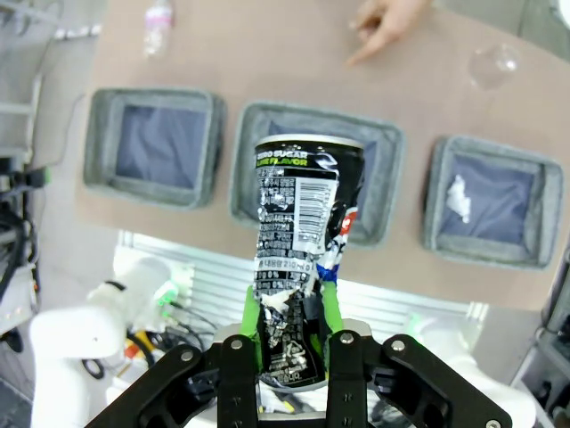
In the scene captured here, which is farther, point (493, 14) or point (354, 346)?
point (493, 14)

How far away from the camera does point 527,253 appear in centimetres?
56.2

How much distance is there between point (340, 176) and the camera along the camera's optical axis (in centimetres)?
13.4

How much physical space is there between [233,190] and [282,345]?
47.1 cm

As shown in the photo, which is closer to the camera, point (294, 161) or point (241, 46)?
point (294, 161)

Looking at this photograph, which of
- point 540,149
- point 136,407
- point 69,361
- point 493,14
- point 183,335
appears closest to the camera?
point 136,407

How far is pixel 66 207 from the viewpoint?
1.767 metres

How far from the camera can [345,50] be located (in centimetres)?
57.0

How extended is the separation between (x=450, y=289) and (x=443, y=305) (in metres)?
0.178

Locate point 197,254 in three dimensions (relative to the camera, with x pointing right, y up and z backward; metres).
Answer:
(-0.226, -0.088, -0.835)

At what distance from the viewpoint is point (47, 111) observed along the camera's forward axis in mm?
1658

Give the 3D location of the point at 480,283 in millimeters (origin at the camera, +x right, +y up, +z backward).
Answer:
(430, -137, -613)

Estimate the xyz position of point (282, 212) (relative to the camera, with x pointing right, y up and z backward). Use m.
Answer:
(0.000, 0.004, -0.136)

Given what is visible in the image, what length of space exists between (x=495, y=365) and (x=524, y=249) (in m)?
1.393

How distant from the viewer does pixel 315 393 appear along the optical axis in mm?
870

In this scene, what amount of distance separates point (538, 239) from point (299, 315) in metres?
0.663

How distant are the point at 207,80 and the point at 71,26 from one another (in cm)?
176.8

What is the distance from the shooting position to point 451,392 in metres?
0.076

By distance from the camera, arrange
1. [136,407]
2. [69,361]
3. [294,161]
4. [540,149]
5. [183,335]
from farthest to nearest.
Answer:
[183,335] → [540,149] → [69,361] → [294,161] → [136,407]

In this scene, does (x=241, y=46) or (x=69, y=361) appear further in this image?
(x=241, y=46)

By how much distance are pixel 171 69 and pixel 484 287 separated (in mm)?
827

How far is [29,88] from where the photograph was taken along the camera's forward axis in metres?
1.609

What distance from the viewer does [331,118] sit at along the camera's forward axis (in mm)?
570
